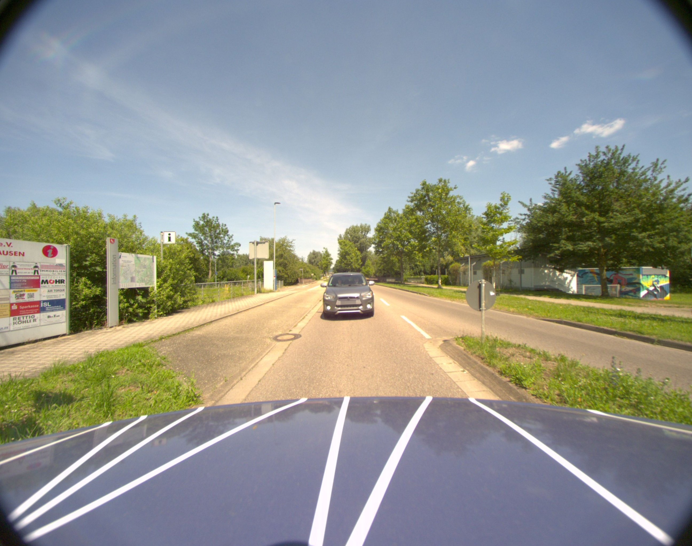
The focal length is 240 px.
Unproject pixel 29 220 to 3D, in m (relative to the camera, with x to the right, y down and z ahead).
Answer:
(-7.92, -1.38, 6.05)

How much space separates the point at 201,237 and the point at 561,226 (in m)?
51.8

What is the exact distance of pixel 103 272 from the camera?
20.8 ft

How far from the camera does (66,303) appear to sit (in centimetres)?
564

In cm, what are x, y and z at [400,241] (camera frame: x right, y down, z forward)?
(803, -510, 3660)

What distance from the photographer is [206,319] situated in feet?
27.7

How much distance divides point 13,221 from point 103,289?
2277mm

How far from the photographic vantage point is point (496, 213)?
17006 millimetres

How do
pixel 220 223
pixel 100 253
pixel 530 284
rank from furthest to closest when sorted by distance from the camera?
pixel 220 223 > pixel 530 284 > pixel 100 253

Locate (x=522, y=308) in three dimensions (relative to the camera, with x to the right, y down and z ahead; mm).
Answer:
(8157, 1503, 11295)

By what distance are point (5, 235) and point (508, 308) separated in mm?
16280

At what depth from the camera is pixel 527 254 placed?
20.7 meters

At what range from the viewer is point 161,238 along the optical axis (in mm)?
8505

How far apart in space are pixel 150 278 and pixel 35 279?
2.74m

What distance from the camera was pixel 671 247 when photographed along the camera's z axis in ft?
51.8

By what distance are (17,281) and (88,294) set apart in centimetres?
175

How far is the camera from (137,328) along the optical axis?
713 centimetres

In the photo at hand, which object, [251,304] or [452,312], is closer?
[452,312]

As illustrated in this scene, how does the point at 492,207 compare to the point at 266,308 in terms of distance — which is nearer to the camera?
the point at 266,308

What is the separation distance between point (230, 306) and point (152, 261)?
4337mm

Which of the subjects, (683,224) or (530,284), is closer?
(683,224)

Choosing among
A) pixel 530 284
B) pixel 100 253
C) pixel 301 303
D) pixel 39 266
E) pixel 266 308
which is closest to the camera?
pixel 39 266

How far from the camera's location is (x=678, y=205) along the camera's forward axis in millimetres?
16474
